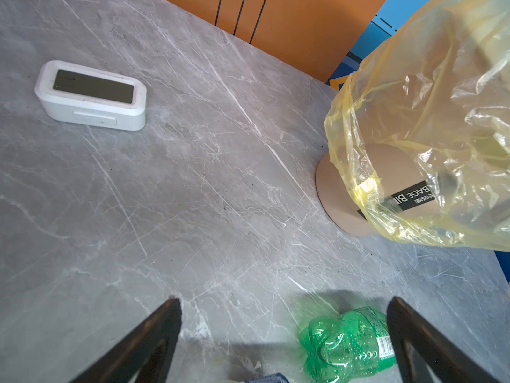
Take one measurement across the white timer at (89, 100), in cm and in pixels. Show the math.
Real size ≈ 5.9 cm
Opposite edges: (85, 123), (97, 69)
Apparent size = √((97 - 85)² + (123 - 69)²) = 55 px
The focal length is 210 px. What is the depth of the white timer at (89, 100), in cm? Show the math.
Distance = focal length · real size / apparent size = 210 · 5.9 / 55 = 22.5 cm
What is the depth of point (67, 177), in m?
0.21
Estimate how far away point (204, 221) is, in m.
0.26
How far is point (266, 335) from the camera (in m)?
0.24
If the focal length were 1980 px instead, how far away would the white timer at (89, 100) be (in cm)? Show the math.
Distance = focal length · real size / apparent size = 1980 · 5.9 / 55 = 212.4 cm
